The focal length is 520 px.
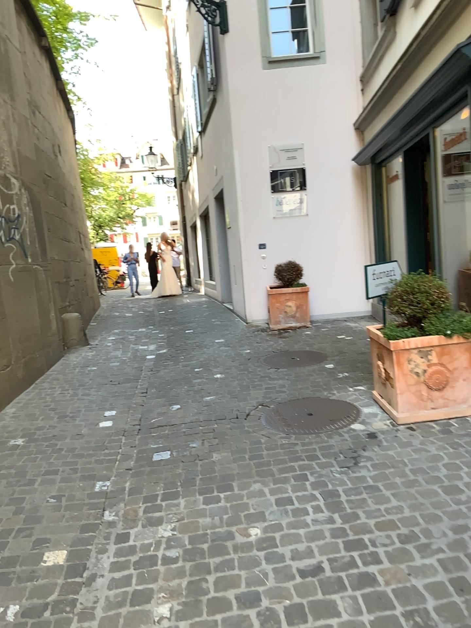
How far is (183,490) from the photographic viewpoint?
2.84 m

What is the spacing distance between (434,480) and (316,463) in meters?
0.64

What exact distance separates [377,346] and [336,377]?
109 centimetres

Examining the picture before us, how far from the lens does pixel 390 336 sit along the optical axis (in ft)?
11.2

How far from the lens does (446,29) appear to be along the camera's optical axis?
396 centimetres

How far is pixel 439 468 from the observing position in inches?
109

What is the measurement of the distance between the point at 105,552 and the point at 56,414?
2010mm

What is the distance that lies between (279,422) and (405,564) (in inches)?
65.7

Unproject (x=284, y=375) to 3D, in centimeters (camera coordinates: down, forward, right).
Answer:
(58, 482, 44)

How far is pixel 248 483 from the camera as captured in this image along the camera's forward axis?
2852mm

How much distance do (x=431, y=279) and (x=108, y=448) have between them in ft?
8.05

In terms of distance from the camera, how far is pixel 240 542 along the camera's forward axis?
2.33 m

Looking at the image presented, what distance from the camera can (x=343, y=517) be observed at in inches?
95.6

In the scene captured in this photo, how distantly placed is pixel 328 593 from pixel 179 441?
1.74 m

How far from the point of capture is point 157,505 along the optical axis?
107 inches

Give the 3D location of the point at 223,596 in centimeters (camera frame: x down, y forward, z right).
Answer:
(109, 202, -5)

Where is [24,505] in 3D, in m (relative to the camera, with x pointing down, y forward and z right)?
(1.03, 2.80, -1.13)

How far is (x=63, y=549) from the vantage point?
2408 mm
